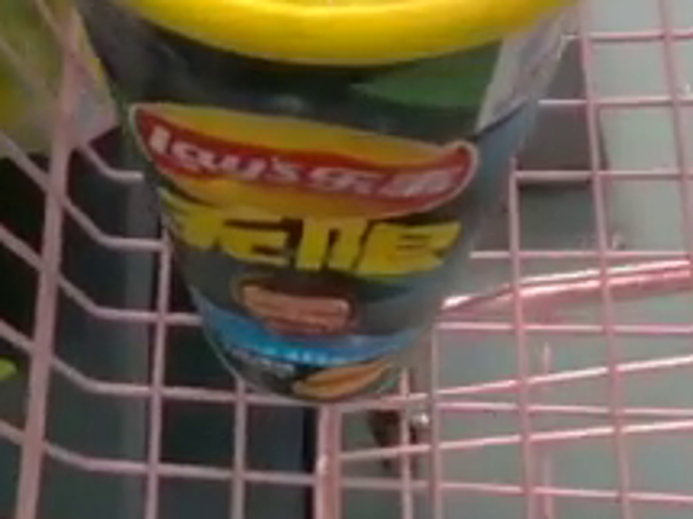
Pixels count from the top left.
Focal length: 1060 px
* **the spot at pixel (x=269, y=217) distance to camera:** 6 in
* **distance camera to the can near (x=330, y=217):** 6 in
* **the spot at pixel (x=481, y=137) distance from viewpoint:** 5 in
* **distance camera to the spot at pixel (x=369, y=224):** 6 in
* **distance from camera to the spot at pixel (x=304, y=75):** 4 in
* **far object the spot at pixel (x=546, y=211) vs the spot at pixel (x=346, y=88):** the spot at pixel (x=546, y=211)
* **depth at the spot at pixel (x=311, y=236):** 6 in
